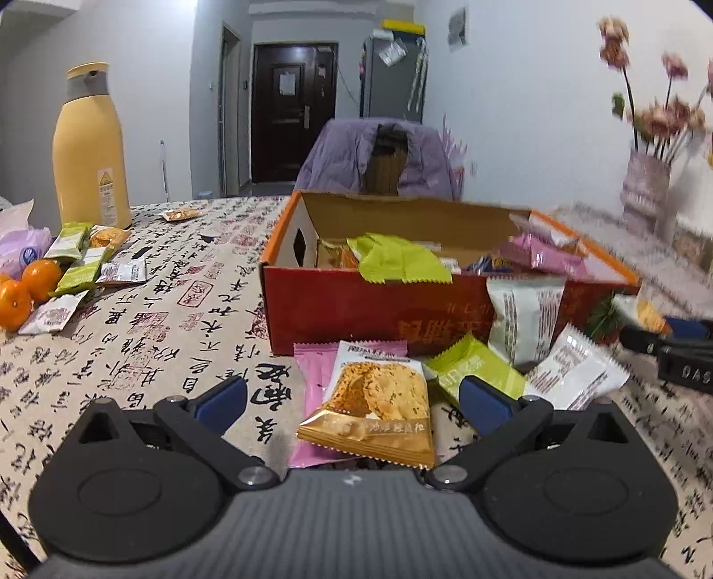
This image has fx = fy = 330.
Prompt: The spot at pixel x=434, y=271 is how far from the spot at pixel x=421, y=24, in m?
Response: 3.529m

Prompt: Is distance camera to the spot at pixel x=245, y=78 smaller than 2m?
Response: no

Prompt: The spot at pixel x=206, y=561 from the spot at pixel x=208, y=215, distance, in m?
Response: 0.579m

Prompt: What's the length of the vector from the spot at pixel x=594, y=328 to the spot at pixel x=245, y=78, in m?
Response: 4.700m

Prompt: The spot at pixel x=415, y=223 and the spot at pixel x=594, y=328: which is further from the camera?
Response: the spot at pixel x=415, y=223

